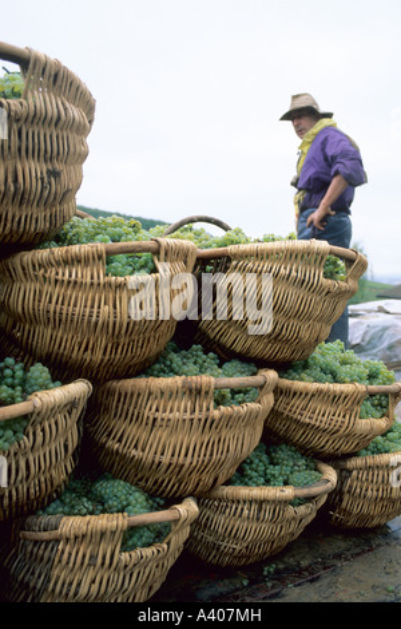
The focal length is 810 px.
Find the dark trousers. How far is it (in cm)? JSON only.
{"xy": [334, 238], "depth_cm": 454.8}
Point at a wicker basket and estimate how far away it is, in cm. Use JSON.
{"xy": [175, 430], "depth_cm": 271.9}
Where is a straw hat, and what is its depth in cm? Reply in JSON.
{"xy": [304, 105], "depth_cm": 459.6}
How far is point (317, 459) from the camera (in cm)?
324.0
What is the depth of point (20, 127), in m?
2.510
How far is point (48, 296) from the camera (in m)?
2.620
